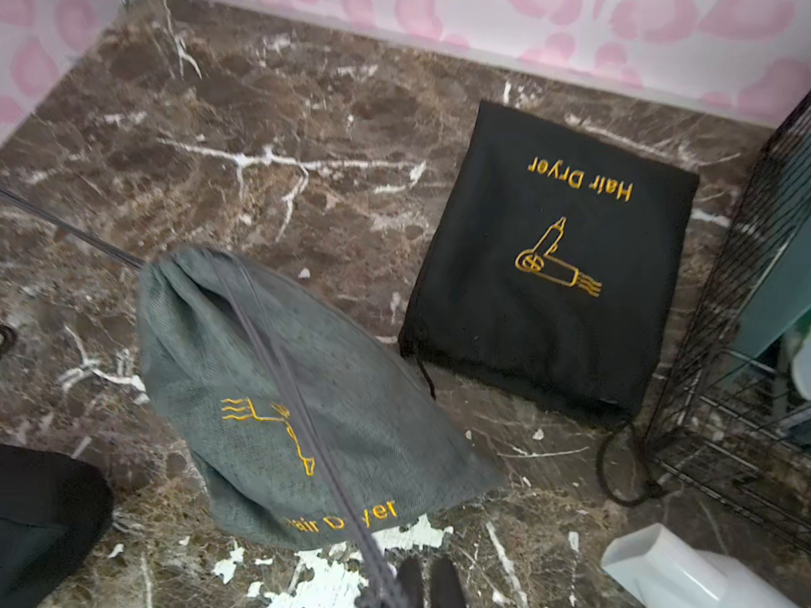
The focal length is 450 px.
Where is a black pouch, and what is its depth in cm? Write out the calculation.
Pixel: (540, 298)
Endpoints: (511, 391), (601, 142)
Size in the image = sqrt((601 - 511)^2 + (391 - 142)^2) = 265 px
Real size: about 23.1 cm
Distance from the camera = focal length * real size / size in the image = 450 * 23.1 / 265 = 39.2 cm
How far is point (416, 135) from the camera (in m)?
0.455
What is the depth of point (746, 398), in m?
0.341
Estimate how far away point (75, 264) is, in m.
0.408
